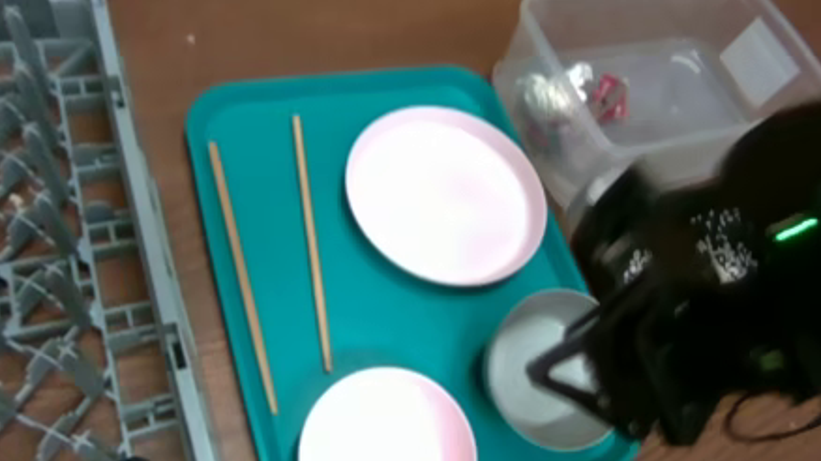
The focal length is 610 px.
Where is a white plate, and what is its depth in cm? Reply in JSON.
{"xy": [443, 182], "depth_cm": 56.3}
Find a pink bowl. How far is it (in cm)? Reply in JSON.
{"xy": [388, 452], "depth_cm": 44.8}
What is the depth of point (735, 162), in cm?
23.8
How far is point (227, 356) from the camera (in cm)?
45.3
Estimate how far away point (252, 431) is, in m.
0.423
